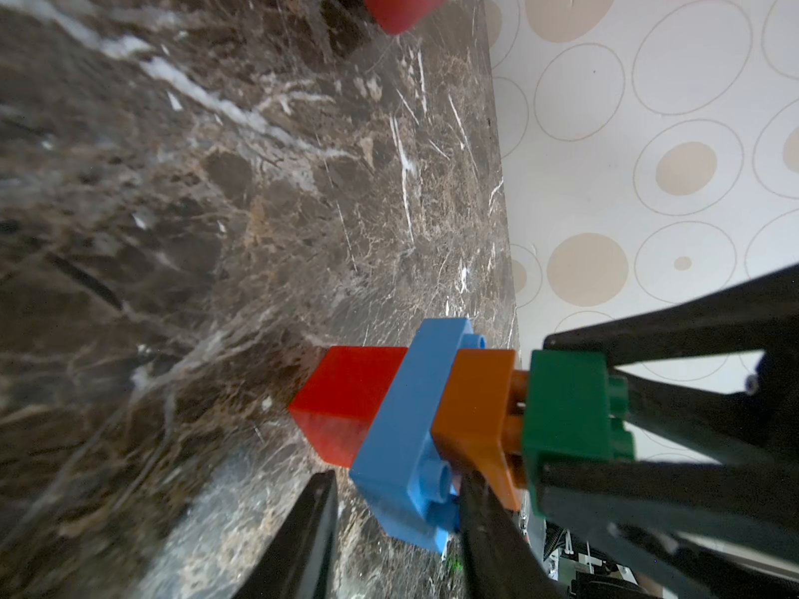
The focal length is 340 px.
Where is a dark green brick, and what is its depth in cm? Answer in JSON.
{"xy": [568, 409], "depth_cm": 8.4}
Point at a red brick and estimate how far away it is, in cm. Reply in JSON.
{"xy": [346, 400], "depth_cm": 11.6}
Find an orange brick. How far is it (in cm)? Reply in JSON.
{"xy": [478, 409], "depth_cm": 9.3}
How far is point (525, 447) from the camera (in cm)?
8.0
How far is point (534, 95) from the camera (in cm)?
46.3
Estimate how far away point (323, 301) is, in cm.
14.2
